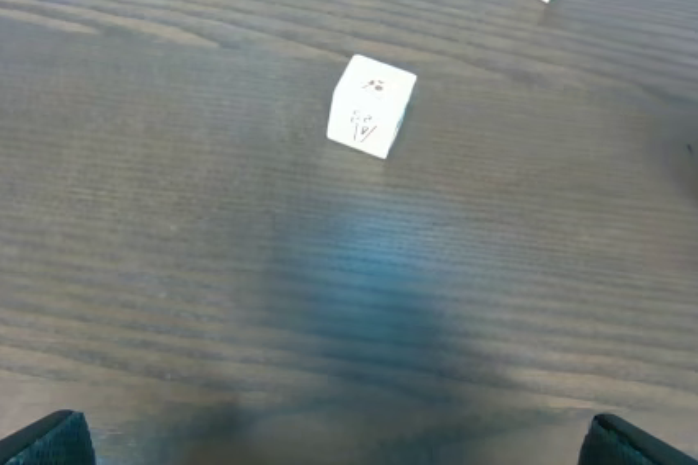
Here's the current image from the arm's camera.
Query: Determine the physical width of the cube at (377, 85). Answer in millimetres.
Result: 31
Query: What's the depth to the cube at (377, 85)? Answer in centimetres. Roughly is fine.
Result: 23
